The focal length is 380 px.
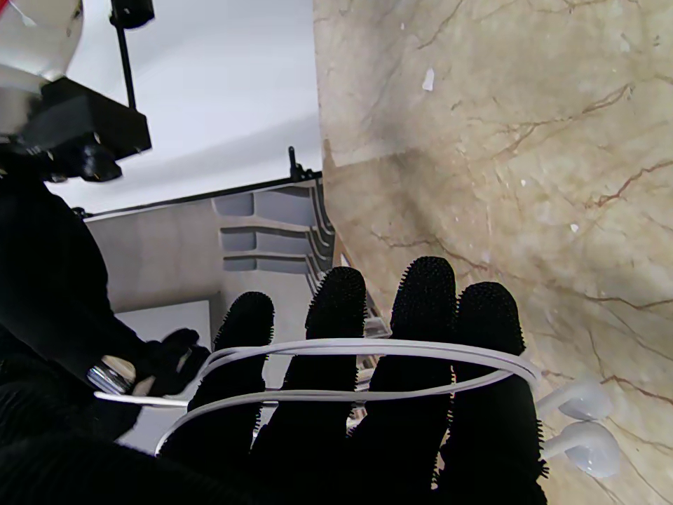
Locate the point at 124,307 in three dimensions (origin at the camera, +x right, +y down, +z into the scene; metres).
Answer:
(-0.432, 0.112, 0.727)

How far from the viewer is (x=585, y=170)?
241mm

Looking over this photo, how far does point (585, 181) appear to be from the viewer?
0.242 meters

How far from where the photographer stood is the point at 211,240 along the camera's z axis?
90.4cm

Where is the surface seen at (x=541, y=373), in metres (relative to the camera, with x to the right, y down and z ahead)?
(0.153, 0.092, 0.310)

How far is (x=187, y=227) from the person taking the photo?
35.87 inches

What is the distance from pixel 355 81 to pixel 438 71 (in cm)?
22.4

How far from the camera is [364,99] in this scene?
0.543 meters

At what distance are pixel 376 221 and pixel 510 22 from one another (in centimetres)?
35.5

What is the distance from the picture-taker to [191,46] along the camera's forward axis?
50.82 inches

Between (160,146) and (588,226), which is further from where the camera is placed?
(160,146)

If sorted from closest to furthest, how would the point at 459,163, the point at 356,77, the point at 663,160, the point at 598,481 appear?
the point at 663,160
the point at 598,481
the point at 459,163
the point at 356,77

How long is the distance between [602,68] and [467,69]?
0.119 m

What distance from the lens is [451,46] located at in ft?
1.099

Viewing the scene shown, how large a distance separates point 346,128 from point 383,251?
0.703 ft

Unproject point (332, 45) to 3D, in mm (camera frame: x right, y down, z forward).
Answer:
(-9, -325, 620)

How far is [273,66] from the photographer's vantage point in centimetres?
139.8

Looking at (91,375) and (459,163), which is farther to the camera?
(459,163)

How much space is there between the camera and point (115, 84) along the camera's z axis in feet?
4.231

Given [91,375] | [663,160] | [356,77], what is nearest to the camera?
[91,375]

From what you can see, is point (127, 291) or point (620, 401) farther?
point (127, 291)

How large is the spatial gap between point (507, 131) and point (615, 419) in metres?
0.199

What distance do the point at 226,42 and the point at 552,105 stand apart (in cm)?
134.0
